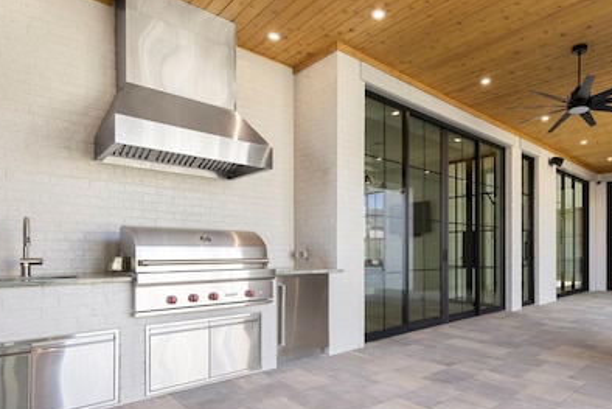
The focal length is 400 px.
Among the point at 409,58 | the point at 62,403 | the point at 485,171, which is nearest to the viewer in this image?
the point at 62,403

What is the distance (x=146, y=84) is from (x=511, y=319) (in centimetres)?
564

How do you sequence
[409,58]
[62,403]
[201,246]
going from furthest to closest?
1. [409,58]
2. [201,246]
3. [62,403]

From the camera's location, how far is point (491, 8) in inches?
145

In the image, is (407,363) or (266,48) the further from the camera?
(266,48)

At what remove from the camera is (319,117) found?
469 cm

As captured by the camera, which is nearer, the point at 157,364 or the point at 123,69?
the point at 157,364

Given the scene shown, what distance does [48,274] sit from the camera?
138 inches

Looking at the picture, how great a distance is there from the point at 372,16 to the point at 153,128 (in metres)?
2.27

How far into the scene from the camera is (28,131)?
142 inches

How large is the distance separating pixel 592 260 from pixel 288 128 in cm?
967

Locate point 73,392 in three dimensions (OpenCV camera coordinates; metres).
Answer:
(-1.56, 1.31, 2.90)

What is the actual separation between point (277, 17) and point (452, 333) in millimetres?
4124

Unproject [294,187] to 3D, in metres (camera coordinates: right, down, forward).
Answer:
(-0.09, -0.18, 4.92)

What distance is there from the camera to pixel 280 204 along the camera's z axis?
482cm

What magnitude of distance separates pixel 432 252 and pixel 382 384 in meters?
2.76

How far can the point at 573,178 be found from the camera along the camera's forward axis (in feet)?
30.9

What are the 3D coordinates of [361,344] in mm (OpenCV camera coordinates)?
(644, 1604, 4312)

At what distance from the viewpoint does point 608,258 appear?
31.4 ft

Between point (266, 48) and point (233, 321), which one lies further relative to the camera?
point (266, 48)

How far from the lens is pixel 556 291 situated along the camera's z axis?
807cm

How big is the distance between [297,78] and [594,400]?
4503mm

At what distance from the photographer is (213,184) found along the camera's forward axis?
4.39 meters
